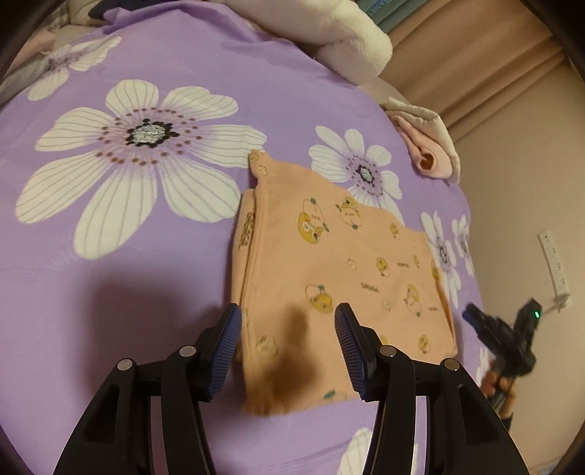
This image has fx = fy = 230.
Q1. Who's closer to the camera, the spot at pixel (128, 160) or the spot at pixel (310, 60)?
A1. The spot at pixel (128, 160)

Q2. How far back from the lens is the spot at pixel (218, 436), in mm?
A2. 102 mm

Q3. Need depth of the spot at pixel (179, 85) from the camera. Give it in mm.
A3. 211 mm

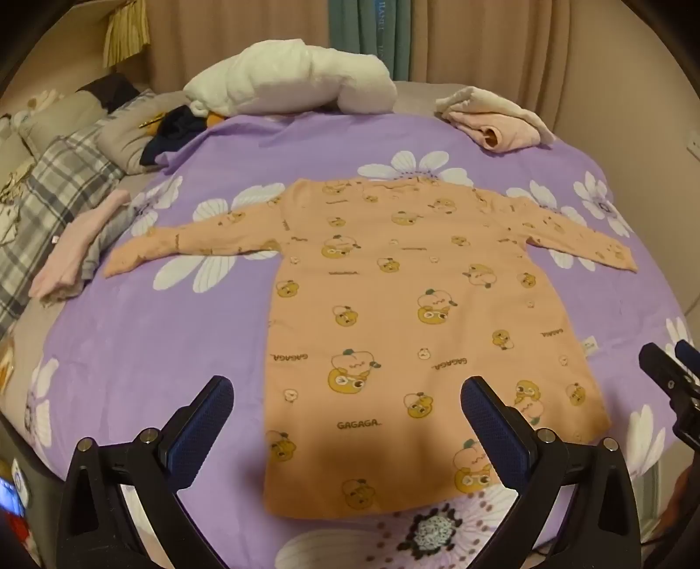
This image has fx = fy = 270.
Q4. Who's closer to the camera, the spot at pixel (243, 398) or the spot at pixel (531, 237)?
A4. The spot at pixel (243, 398)

Q5. How far back from the lens is the spot at pixel (343, 492), in mm?
A5. 168 mm

Q6. Need depth of the spot at pixel (347, 128) from the camera. Give it in mm.
A6. 528 mm

